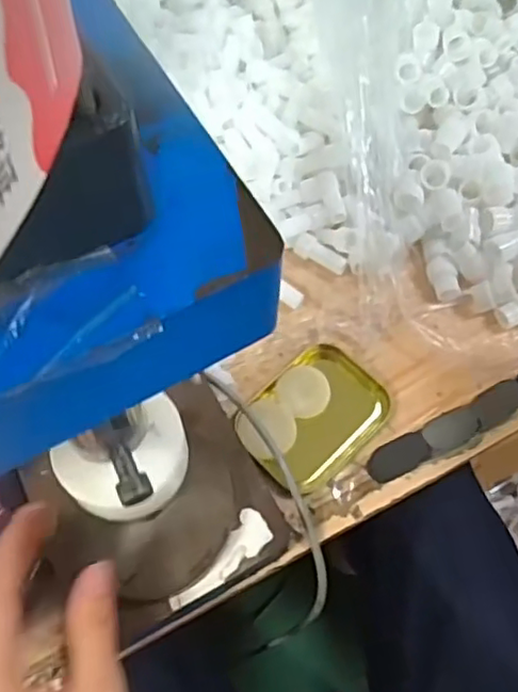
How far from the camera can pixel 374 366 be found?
1.462ft

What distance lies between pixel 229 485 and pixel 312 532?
0.066 metres

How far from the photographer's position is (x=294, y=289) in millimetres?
468

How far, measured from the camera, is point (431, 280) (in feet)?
1.541

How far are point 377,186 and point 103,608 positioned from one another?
329 mm

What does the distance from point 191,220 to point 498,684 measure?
476 mm

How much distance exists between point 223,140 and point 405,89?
146 millimetres

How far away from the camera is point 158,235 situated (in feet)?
0.399

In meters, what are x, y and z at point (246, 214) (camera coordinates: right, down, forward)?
(-0.002, -0.026, 0.125)

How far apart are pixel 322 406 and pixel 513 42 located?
1.156 ft

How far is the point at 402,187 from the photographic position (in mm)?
462

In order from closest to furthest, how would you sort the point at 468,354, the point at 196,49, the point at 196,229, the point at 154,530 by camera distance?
1. the point at 196,229
2. the point at 154,530
3. the point at 468,354
4. the point at 196,49

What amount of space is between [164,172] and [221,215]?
16 mm

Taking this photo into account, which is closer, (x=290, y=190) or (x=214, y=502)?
(x=214, y=502)

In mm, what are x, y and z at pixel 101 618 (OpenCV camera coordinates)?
(-72, 125, 300)

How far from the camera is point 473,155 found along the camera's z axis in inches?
18.60

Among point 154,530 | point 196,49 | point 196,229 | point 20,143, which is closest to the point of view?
point 20,143

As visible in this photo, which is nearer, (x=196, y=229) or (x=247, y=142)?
(x=196, y=229)

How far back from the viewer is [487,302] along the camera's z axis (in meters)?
0.449

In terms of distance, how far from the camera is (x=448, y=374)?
1.463 ft

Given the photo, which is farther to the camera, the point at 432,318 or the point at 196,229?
the point at 432,318

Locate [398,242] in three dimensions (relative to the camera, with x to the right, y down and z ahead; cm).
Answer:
(9.9, -7.4, 45.8)

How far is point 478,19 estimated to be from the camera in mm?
506
